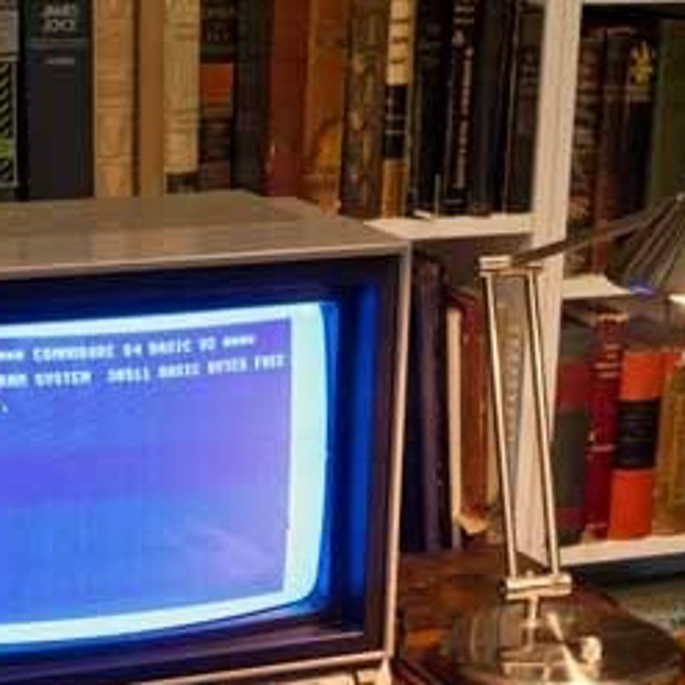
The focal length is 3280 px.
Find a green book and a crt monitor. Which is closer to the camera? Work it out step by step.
Green book: pixel (675, 109), depth ~ 275.8 cm
Crt monitor: pixel (90, 472), depth ~ 203.1 cm
Compare the depths: 203.1 < 275.8
Closer to the camera: crt monitor
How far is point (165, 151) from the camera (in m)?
2.57
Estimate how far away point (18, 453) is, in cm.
201.2
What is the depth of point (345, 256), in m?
2.03
